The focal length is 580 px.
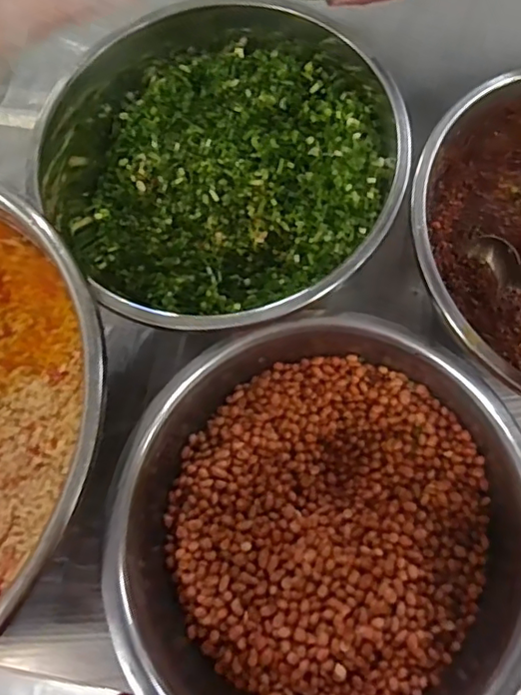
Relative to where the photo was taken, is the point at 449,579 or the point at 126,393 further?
the point at 126,393

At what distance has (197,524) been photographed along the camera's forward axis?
555 millimetres

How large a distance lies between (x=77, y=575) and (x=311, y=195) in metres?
0.431

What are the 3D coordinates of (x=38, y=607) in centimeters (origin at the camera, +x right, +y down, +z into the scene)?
(-20.1, 23.4, 60.8)

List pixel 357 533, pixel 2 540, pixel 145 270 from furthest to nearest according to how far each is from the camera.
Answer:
1. pixel 145 270
2. pixel 357 533
3. pixel 2 540

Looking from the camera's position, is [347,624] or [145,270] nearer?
[347,624]

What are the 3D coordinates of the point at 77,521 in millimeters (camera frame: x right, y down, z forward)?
(-173, 162, 617)

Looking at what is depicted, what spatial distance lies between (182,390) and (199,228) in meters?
0.207

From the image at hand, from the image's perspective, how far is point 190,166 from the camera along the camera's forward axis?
2.064 feet

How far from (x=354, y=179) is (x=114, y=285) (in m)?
0.262

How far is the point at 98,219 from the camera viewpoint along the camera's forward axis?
0.633 meters

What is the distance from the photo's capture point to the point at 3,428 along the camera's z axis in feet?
1.679

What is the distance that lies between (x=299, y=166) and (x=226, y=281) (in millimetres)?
145

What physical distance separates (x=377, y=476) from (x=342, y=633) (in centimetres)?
13.1

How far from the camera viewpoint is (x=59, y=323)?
1.755ft

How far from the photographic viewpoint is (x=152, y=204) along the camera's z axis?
64.9cm

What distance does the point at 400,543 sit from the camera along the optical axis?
0.519 meters

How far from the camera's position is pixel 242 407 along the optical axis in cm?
58.3

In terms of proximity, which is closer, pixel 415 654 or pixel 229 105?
pixel 415 654

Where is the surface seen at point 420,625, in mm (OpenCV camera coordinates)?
(133, 224, 503)

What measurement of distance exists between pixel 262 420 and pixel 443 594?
0.216m

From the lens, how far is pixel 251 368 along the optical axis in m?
0.599

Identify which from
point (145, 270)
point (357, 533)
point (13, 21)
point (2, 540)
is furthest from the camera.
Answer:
point (145, 270)
